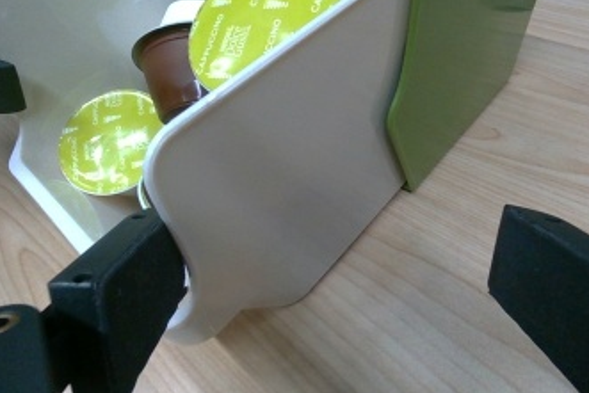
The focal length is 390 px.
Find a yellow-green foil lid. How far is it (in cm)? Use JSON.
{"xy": [114, 125], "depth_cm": 17.7}
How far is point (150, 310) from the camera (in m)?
0.07
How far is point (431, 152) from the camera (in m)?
0.19
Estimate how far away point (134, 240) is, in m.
0.07
